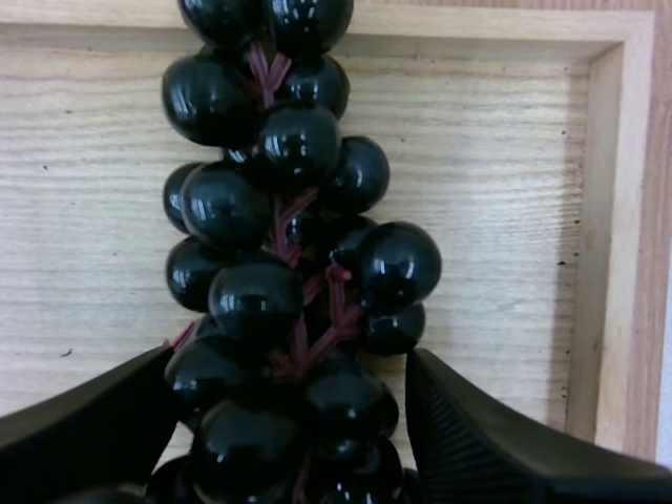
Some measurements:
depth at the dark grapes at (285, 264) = 0.093 meters
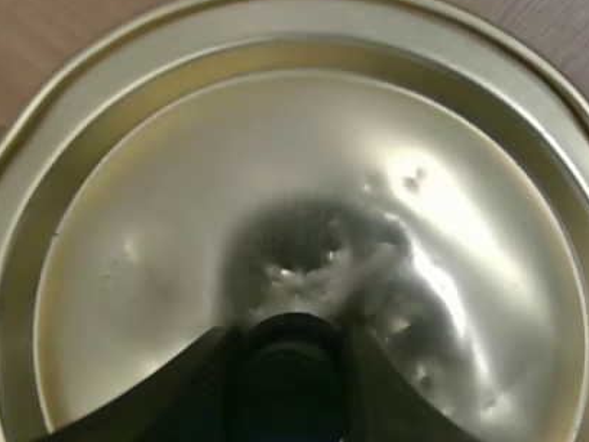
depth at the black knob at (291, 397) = 0.114 meters
